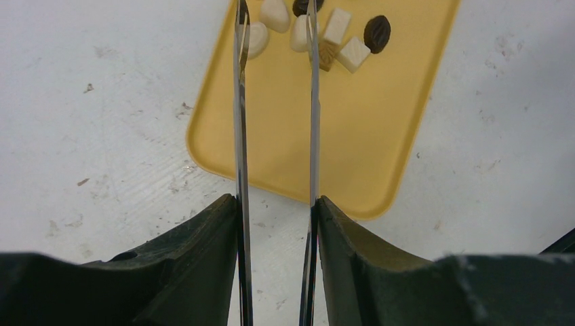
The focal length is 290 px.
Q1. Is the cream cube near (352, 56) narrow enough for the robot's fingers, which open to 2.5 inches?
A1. yes

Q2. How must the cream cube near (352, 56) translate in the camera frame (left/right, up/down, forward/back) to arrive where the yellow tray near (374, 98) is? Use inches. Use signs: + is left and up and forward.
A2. [-1.1, -1.5, 0.7]

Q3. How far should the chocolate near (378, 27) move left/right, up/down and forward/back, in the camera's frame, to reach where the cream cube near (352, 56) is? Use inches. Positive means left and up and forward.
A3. [1.0, -1.2, 0.0]

